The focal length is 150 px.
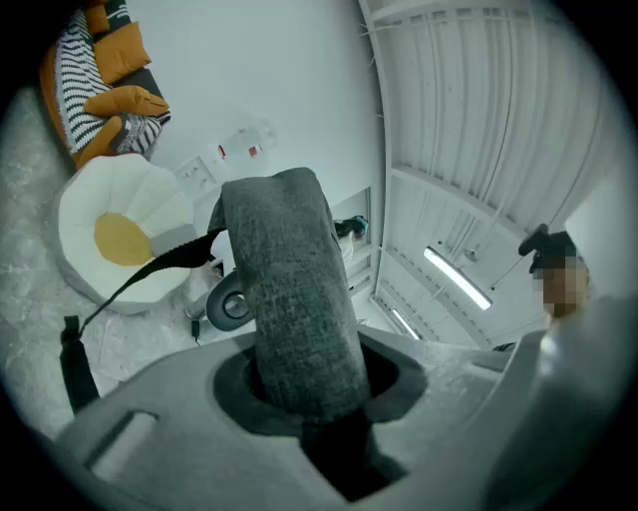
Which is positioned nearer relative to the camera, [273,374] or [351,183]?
[273,374]

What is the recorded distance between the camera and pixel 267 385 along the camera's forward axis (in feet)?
0.198

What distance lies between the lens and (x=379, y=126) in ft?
4.342

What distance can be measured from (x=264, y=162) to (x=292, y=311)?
1448 mm

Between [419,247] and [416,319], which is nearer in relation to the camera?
[419,247]

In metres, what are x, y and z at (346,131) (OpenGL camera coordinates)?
(0.262, 1.232, -1.251)

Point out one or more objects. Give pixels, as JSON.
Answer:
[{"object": "black strap", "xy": [150, 271]}]

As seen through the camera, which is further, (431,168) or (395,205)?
(395,205)

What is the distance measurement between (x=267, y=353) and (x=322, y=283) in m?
0.046

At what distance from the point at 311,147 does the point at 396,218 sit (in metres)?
1.693

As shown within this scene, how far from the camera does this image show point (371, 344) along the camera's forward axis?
72mm

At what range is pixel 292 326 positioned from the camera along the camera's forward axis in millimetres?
69

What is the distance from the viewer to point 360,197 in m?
2.072

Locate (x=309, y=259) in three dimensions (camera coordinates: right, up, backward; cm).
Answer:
(-0.6, -0.3, -8.2)

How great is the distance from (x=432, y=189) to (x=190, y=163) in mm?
2105

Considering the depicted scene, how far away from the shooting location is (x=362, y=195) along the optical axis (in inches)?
81.34

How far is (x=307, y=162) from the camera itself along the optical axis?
132.4 cm

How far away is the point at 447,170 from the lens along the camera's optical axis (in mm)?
1138
